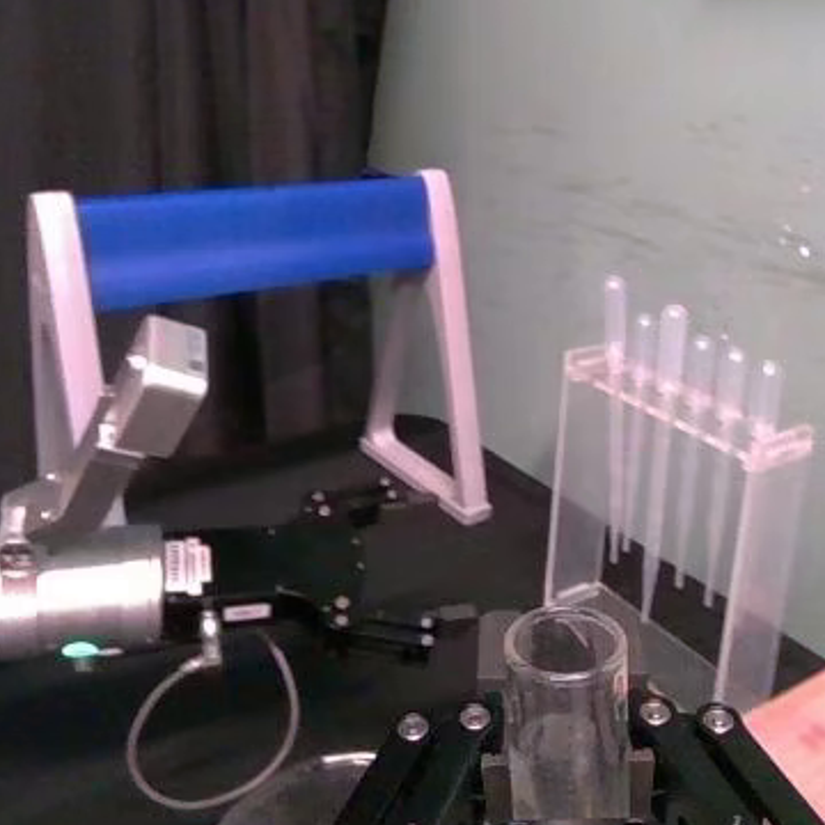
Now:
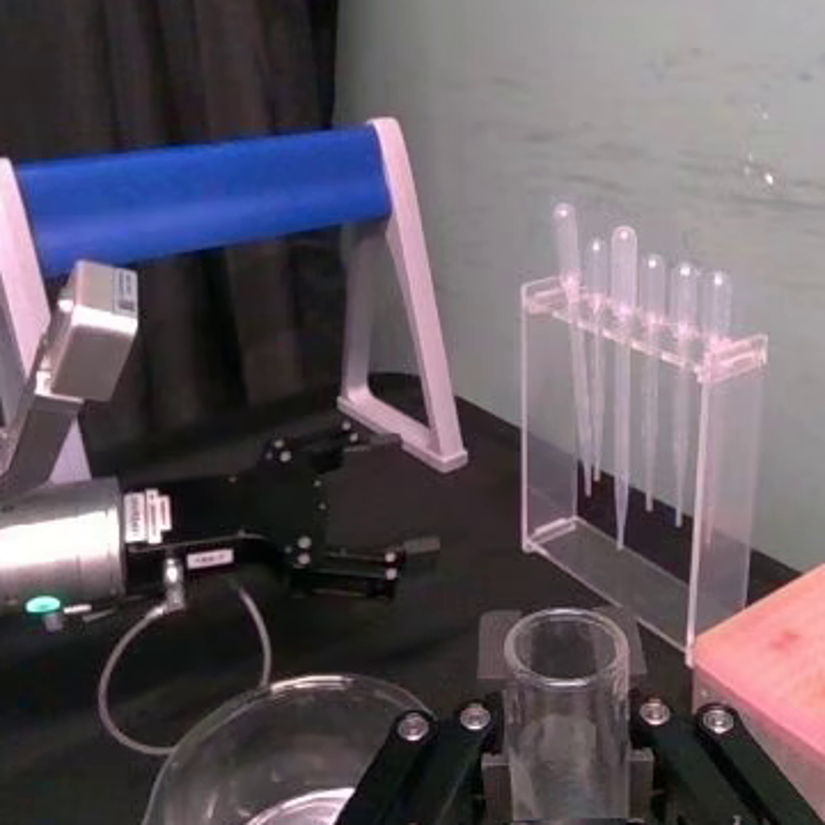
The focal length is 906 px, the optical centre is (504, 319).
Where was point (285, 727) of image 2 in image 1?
[328, 806]
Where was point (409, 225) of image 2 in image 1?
[450, 278]
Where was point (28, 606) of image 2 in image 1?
[64, 650]
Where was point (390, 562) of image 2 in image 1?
[426, 628]
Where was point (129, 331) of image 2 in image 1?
[197, 392]
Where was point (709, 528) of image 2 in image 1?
[742, 612]
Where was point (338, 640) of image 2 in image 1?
[364, 696]
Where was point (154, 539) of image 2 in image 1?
[194, 591]
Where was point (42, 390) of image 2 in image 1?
[106, 444]
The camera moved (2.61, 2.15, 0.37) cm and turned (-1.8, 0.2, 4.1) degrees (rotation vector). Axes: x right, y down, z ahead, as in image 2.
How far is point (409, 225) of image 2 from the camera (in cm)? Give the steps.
Same point in image 1: (450, 278)
Lens distortion: small
Corrected for the turn = (450, 278) rotated by (1.8, -0.2, -4.1) degrees = (443, 254)
Parallax in x = 443 − 409 = 34 px
Pixels from centre = 443 − 504 = -61 px
Depth = (focal length × move right − pixels from centre × move ahead) / parallax = (906 × 2.61 − (-61) × 0.37) / 34 = (2364.66 − (-22.57)) / 34 = 2387.23 / 34 = 70.2 cm
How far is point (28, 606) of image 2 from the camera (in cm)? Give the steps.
Same point in image 1: (64, 650)
Lens distortion: small
Corrected for the turn = (64, 650) rotated by (1.8, -0.2, -4.1) degrees = (89, 649)
Parallax in x = 89 − 28 = 61 px
Pixels from centre = 89 − 504 = -415 px
Depth = (focal length × move right − pixels from centre × move ahead) / parallax = (906 × 2.61 − (-415) × 0.37) / 61 = (2364.66 − (-153.55)) / 61 = 2518.21 / 61 = 41.3 cm
